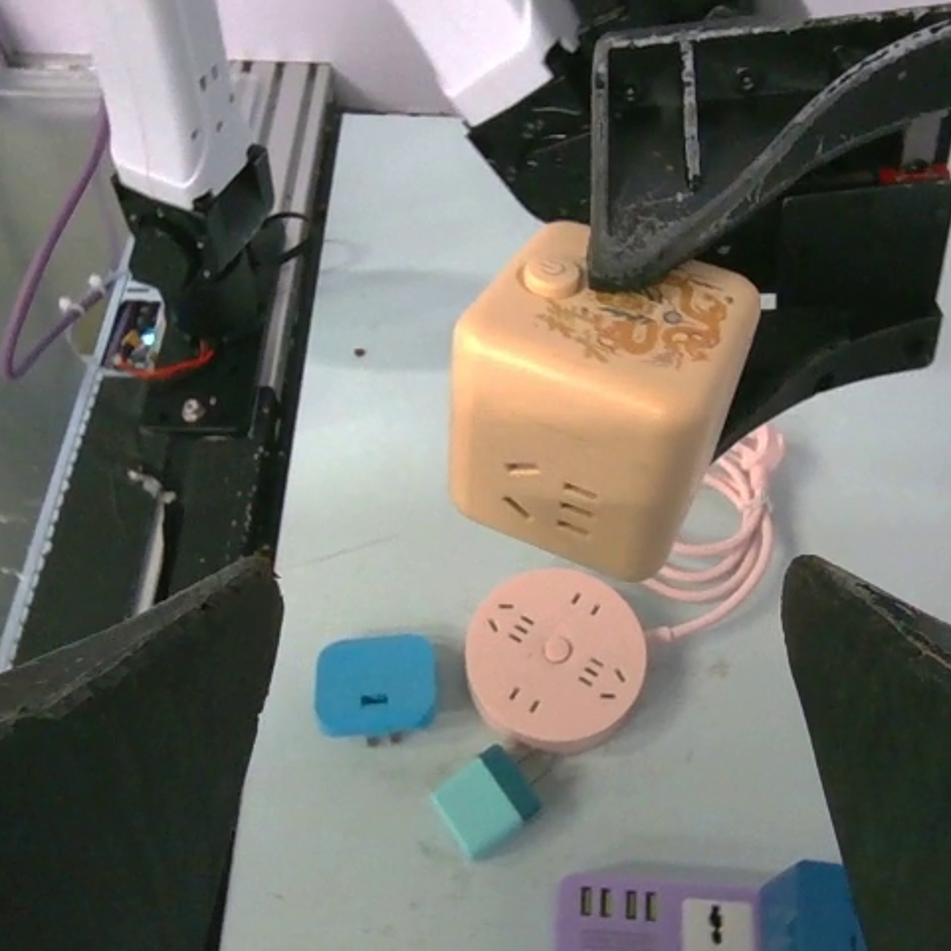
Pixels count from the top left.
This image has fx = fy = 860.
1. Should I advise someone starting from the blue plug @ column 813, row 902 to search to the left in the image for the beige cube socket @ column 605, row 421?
yes
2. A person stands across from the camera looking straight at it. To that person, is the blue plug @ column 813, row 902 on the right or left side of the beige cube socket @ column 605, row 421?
left
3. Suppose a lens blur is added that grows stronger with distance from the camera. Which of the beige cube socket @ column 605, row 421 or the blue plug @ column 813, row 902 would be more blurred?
the blue plug
